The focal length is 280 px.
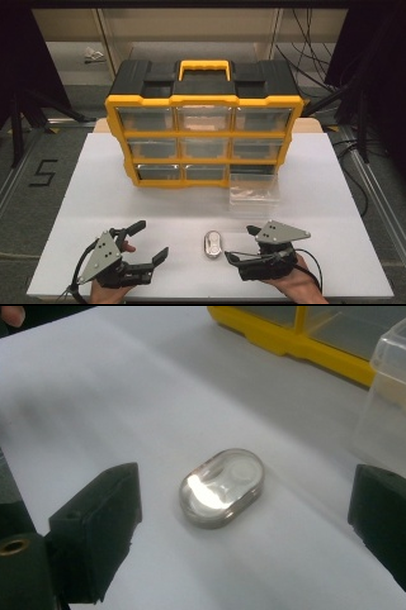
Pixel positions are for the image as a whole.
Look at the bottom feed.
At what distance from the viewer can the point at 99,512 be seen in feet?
0.231

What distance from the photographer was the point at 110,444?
24.6 centimetres

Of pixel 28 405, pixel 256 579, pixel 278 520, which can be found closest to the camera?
pixel 256 579

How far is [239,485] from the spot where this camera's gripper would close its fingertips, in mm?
71

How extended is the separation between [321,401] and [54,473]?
0.241 metres

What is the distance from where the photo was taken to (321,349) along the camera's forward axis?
25.9 centimetres

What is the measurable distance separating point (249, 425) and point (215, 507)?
9.5cm

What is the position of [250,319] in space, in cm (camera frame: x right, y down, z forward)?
(5.5, -16.0, 31.3)

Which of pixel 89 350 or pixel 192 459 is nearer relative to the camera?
pixel 192 459

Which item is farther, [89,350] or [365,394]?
[89,350]

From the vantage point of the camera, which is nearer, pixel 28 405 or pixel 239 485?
pixel 239 485

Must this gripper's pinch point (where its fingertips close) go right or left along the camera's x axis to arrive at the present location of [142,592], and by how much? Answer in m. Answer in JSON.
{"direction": "left", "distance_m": 0.051}

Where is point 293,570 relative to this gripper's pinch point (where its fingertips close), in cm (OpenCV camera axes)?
(3.8, 6.0, 4.8)

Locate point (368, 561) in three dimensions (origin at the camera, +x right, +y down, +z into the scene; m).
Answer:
(0.098, 0.061, 0.156)

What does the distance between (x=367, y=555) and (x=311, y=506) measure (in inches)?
1.69

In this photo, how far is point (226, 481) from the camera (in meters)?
0.184

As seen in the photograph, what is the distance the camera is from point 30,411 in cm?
29.0

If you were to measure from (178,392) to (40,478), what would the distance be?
145mm

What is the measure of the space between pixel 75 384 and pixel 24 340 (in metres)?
0.151

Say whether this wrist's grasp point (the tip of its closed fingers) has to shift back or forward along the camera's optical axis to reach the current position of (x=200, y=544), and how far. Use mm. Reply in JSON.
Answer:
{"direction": "forward", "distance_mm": 66}

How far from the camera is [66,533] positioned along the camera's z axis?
0.214 feet

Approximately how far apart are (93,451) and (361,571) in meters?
0.217

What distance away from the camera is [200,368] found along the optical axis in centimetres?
30.3

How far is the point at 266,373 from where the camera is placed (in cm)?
28.4

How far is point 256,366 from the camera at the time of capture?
294 mm

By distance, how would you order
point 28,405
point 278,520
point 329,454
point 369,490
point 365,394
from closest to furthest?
point 369,490 < point 278,520 < point 329,454 < point 365,394 < point 28,405

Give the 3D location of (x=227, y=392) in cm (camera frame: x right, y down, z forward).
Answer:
(2.5, -6.4, 27.1)
